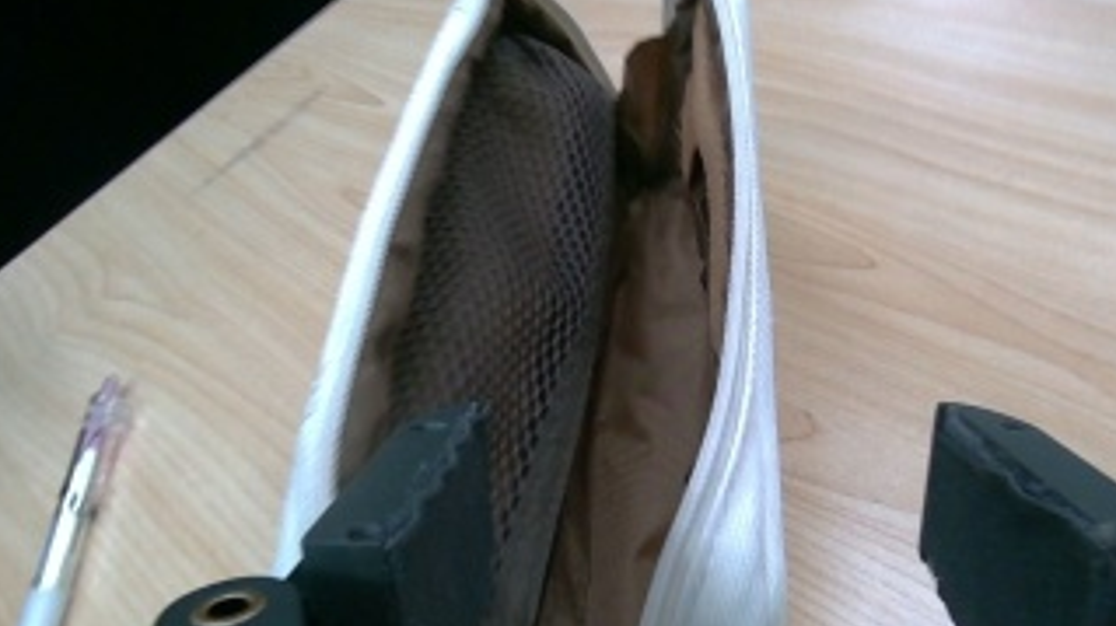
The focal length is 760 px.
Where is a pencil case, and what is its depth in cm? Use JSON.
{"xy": [558, 285], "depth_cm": 19.4}
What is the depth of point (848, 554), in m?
0.201
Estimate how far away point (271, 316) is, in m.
0.319
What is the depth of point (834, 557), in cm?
20.1
